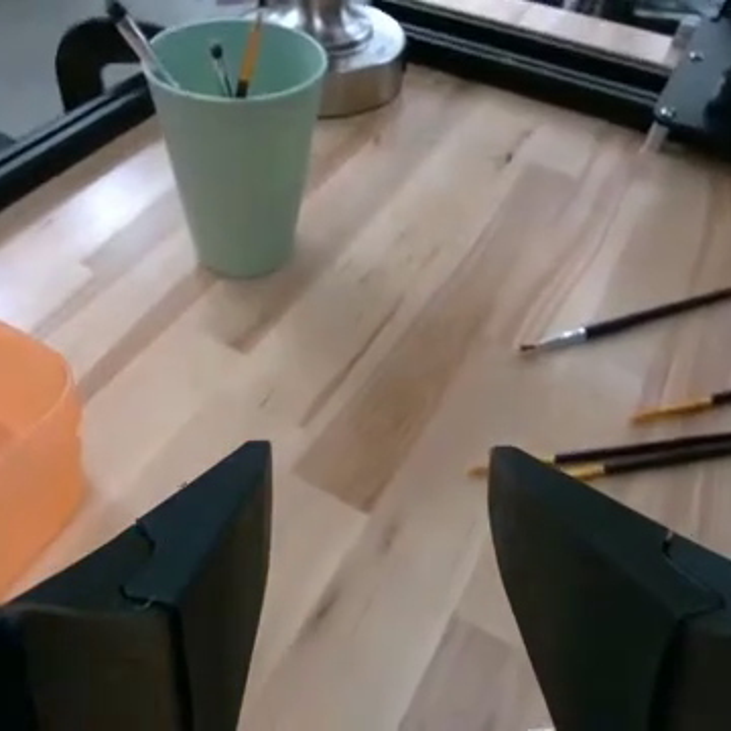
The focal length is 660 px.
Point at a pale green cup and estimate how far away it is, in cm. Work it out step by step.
Location: (238, 141)
Opposite edges: (168, 145), (310, 152)
Size in pixels = √((310 − 168)² + (152 − 145)²) = 142 px
Physical size ≈ 6.5 cm
Depth = focal length × physical size / size in pixels = 660 × 6.5 / 142 = 30.2 cm
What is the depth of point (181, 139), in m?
0.289
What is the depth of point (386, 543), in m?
0.255
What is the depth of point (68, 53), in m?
0.458
